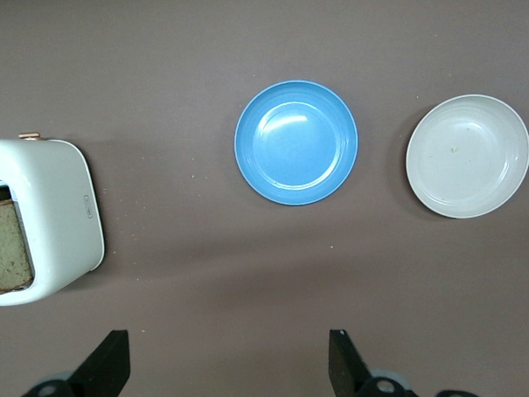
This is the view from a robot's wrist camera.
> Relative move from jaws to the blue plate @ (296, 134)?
right 8.4 centimeters, up 15.0 centimeters and forward 41.1 centimeters
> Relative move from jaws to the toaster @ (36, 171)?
left 27.5 centimeters, up 8.6 centimeters and forward 28.7 centimeters
